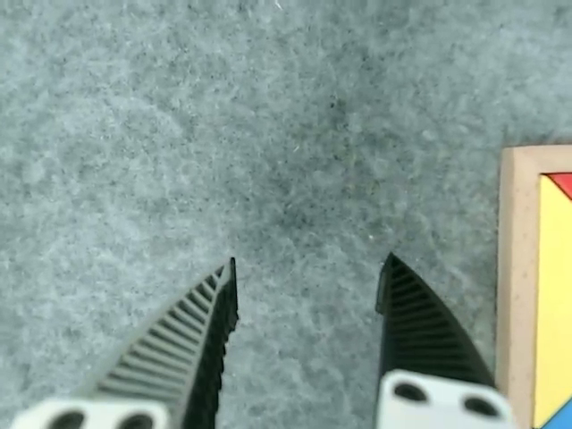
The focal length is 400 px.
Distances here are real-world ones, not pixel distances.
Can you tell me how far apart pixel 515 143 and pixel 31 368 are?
203mm

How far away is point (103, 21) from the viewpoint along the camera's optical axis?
0.146m

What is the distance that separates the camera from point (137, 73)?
14.7 centimetres

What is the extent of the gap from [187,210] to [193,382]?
0.271ft

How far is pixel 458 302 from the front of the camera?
157 millimetres

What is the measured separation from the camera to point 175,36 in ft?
0.480

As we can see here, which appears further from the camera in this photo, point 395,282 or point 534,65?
point 534,65

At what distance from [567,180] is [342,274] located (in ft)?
0.289

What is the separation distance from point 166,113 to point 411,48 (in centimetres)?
9.3

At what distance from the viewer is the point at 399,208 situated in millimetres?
153

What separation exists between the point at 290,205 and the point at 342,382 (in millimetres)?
73

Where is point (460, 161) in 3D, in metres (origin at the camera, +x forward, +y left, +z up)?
(0.153, -0.066, 0.019)

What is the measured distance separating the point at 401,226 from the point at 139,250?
9.9 centimetres

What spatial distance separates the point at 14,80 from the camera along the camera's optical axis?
0.146 m

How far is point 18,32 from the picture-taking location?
0.475 ft

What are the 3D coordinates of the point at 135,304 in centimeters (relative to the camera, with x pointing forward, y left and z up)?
(15.4, 5.7, -3.5)

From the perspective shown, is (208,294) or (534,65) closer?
(208,294)

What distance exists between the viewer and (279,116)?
0.490 ft

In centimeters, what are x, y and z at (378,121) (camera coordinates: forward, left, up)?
(15.1, -3.5, 3.4)

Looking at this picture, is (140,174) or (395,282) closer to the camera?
(395,282)

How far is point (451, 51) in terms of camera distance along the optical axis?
5.89 inches
